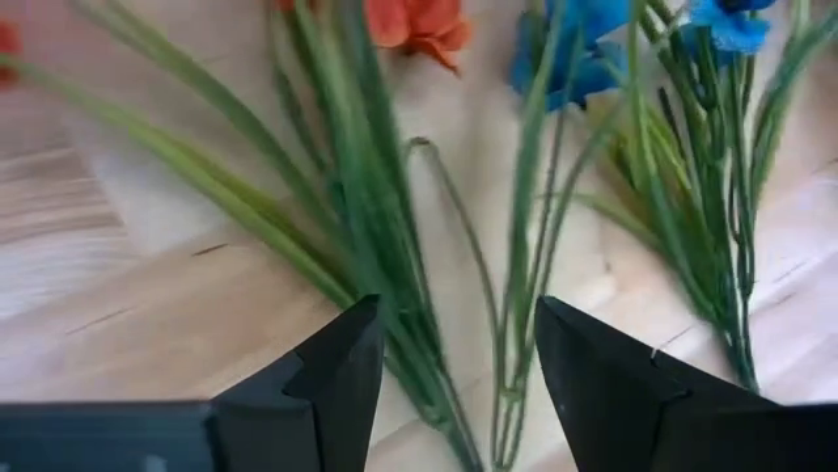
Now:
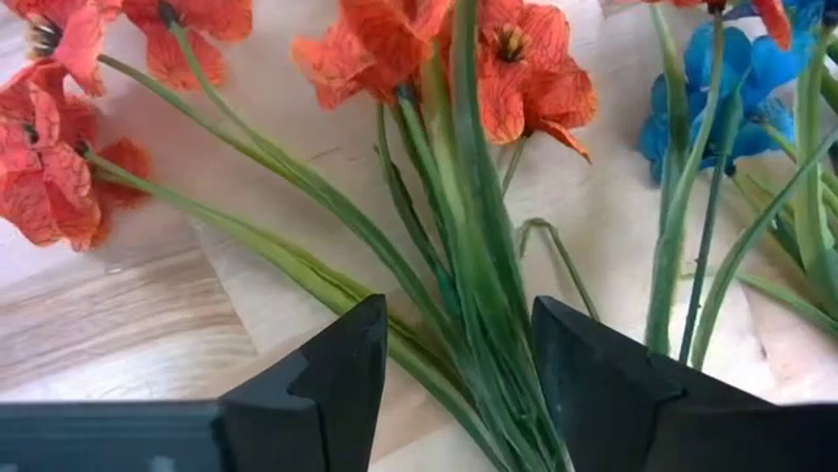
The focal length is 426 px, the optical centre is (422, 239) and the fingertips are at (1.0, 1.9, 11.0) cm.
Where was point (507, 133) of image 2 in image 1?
[390, 36]
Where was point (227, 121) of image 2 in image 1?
[111, 13]
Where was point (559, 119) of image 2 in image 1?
[438, 39]
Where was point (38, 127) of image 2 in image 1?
out of view
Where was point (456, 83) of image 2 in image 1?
out of view
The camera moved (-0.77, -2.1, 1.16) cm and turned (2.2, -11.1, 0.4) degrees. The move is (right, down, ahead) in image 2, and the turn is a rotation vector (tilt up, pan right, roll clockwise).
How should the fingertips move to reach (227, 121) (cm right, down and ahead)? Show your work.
In image 1: (111, 13)
Lens distortion: small
Corrected for the turn = (111, 13) rotated by (-2.2, 11.1, -0.4) degrees = (226, 58)
Shift in y = 58 - 121 = -63 px
Pixels from centre = 58 - 239 = -181 px
Depth = (focal length · move down - pixels from centre · move ahead) / shift = (426 · (-2.1) - (-181) · 1.16) / (-63) = (-894.6 - (-209.96)) / (-63) = -684.64 / (-63) = 10.9 cm
Right of the camera = (x - centre x) · depth / focal length = (227 - 422) · 10.9 / 426 = -5.0 cm
Down from the camera = (y - centre y) · depth / focal length = (121 - 239) · 10.9 / 426 = -3.0 cm
From the fingertips = (right, down, depth) - fingertips = (-5.0, -3.0, 10.9) - (1.0, 1.9, 11.0) = (-6.0, -4.9, -0.1) cm
Between the fingers? no
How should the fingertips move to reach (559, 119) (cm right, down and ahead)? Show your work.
In image 1: (438, 39)
Lens distortion: small
Corrected for the turn = (438, 39) rotated by (-2.2, 11.1, -0.4) degrees = (520, 53)
Shift in y = 53 - 119 = -66 px
Pixels from centre = 53 - 239 = -186 px
Depth = (focal length · move down - pixels from centre · move ahead) / shift = (426 · (-2.1) - (-186) · 1.16) / (-66) = (-894.6 - (-215.76)) / (-66) = -678.84 / (-66) = 10.3 cm
Right of the camera = (x - centre x) · depth / focal length = (559 - 422) · 10.3 / 426 = 3.3 cm
Down from the camera = (y - centre y) · depth / focal length = (119 - 239) · 10.3 / 426 = -2.9 cm
From the fingertips = (right, down, depth) - fingertips = (3.3, -2.9, 10.3) - (1.0, 1.9, 11.0) = (2.3, -4.8, -0.7) cm
Between the fingers? no
